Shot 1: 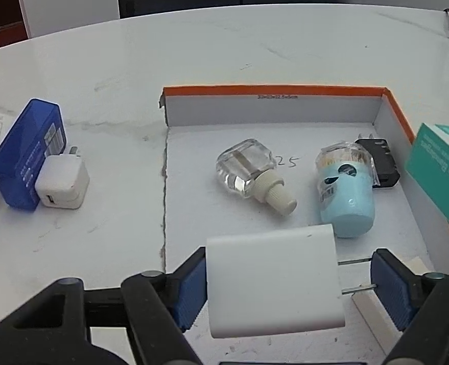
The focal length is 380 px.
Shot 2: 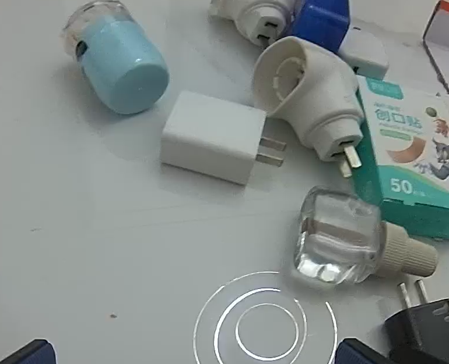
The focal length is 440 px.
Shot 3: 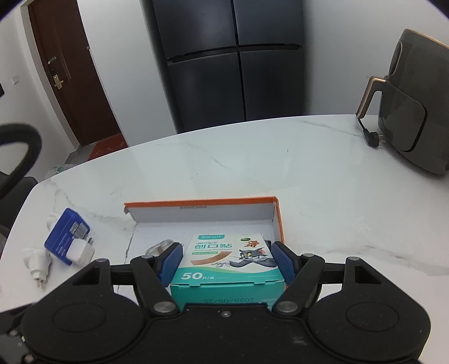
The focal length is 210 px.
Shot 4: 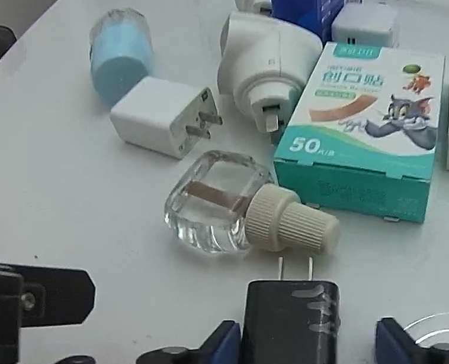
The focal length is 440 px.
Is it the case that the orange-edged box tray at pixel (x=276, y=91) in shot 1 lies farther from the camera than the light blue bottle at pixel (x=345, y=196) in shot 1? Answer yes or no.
yes
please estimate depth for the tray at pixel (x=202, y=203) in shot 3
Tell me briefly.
Maybe 285 millimeters.
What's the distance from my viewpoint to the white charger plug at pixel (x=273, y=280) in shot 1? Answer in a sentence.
The depth is 130 millimeters.
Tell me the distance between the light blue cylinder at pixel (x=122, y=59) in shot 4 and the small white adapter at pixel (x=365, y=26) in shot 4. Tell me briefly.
156 millimeters
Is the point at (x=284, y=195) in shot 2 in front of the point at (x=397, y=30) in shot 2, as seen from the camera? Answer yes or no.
yes
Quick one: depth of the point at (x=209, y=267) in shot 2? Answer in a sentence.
The depth is 207 millimeters.
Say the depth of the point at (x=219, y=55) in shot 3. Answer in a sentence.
It's roughly 963 millimeters from the lens.
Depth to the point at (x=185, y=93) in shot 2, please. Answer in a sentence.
It's roughly 239 millimeters from the lens.
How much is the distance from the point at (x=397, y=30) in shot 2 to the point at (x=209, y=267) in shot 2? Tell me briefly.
Roughly 312 millimeters in a straight line.
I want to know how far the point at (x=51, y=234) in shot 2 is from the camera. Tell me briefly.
206 millimeters, roughly.
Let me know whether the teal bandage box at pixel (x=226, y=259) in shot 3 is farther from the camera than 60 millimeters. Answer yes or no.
yes
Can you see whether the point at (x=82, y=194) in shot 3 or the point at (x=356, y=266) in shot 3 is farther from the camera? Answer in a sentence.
I think the point at (x=82, y=194) in shot 3.
